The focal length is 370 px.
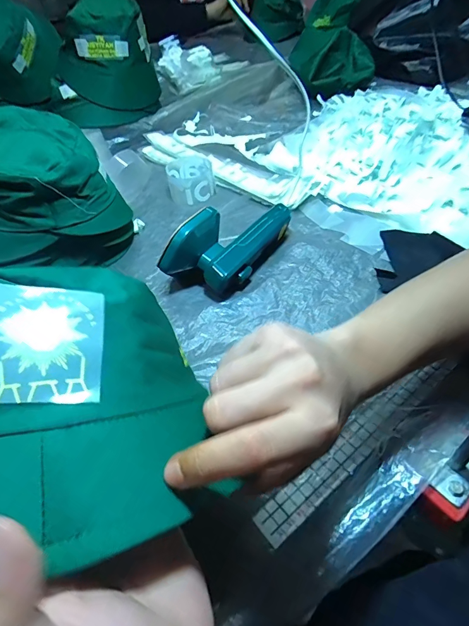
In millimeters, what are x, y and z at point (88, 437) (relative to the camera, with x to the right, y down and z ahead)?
(-67, 57, 172)

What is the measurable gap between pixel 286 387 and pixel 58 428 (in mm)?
107

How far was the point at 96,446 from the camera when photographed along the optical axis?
0.562ft

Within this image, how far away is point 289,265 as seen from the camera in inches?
18.89

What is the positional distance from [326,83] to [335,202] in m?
0.403

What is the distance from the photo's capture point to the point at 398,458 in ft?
1.030

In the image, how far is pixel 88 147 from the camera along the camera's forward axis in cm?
44.1

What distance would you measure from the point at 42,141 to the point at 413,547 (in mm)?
677

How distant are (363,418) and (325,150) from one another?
472mm

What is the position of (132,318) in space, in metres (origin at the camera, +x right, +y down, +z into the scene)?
(-0.058, 0.003, 0.214)

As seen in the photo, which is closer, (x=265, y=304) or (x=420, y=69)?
(x=265, y=304)

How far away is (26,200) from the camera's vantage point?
405 millimetres

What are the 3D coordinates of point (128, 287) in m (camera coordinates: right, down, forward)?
(-0.064, -0.015, 0.226)

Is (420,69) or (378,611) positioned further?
(420,69)

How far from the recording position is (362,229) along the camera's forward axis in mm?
513

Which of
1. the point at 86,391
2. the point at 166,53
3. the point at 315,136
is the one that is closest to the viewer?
the point at 86,391

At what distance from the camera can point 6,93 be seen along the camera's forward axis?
0.721 m

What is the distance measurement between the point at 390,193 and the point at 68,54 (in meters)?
0.605

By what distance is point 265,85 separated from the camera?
2.773ft

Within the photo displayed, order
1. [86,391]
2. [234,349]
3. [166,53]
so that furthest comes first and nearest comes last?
1. [166,53]
2. [234,349]
3. [86,391]

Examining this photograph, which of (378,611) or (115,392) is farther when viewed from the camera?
(378,611)

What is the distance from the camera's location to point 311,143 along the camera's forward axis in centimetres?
65.1

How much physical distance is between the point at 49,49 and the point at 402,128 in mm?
685
